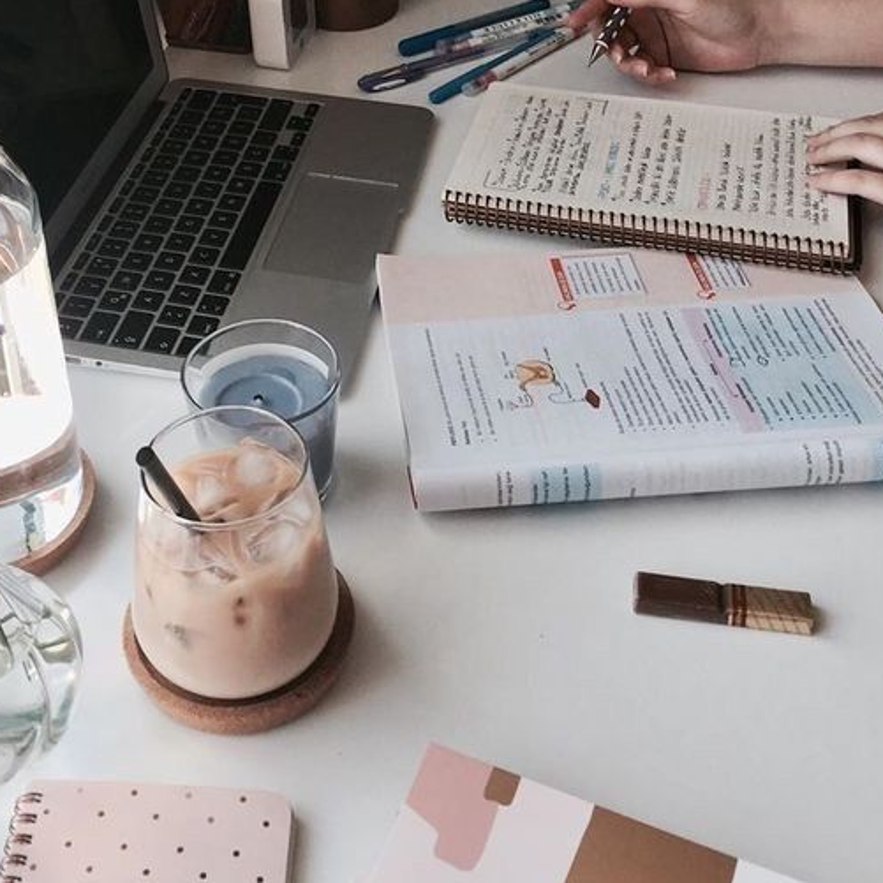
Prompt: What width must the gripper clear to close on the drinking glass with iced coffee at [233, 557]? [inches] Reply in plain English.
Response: The span of the drinking glass with iced coffee at [233, 557] from edge to edge is 3 inches.

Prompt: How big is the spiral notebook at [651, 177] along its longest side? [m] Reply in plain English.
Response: The physical length of the spiral notebook at [651, 177] comes to roughly 0.19 meters.

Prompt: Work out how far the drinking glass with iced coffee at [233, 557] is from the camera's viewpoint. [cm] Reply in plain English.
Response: The drinking glass with iced coffee at [233, 557] lies at roughly 83 centimeters from the camera.

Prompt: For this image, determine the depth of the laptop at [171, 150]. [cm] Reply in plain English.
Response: The laptop at [171, 150] has a depth from the camera of 114 centimeters.

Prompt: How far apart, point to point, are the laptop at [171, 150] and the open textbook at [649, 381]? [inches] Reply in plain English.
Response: A straight line from the laptop at [171, 150] to the open textbook at [649, 381] would be 12 inches long.

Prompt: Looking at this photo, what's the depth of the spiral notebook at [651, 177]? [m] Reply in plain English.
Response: The spiral notebook at [651, 177] has a depth from the camera of 1.09 meters.

